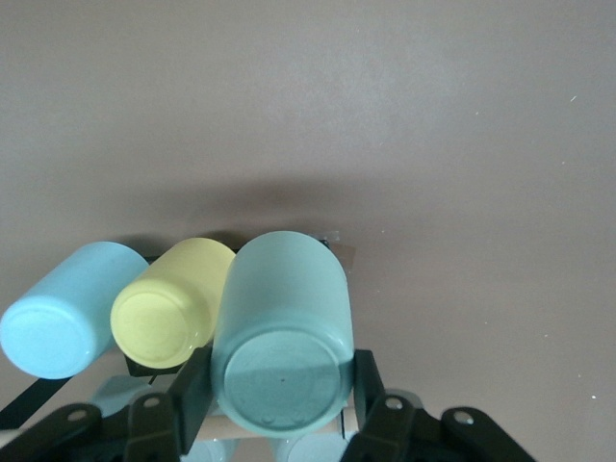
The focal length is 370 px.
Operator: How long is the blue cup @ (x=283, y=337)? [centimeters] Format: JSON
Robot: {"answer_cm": 10.1}
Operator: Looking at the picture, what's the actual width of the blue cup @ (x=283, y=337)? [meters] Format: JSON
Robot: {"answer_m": 0.054}
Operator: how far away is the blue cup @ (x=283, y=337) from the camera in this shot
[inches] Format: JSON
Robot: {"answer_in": 5.4}
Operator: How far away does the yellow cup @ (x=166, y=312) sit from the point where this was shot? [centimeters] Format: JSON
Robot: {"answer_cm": 22.0}
